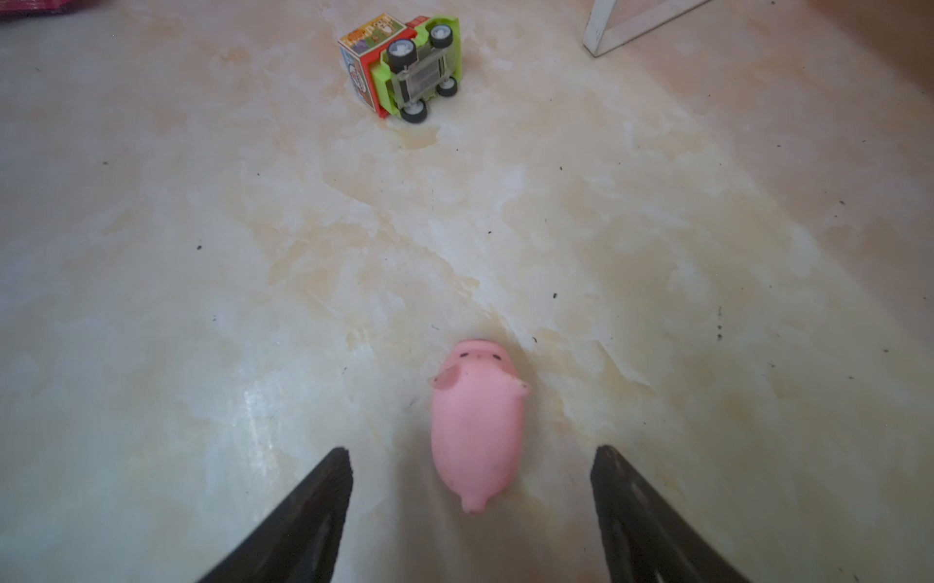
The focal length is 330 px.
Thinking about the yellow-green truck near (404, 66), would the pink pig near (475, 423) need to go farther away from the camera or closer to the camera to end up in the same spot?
Farther

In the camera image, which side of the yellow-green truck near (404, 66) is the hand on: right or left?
Right

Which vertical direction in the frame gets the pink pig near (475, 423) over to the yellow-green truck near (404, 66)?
Up

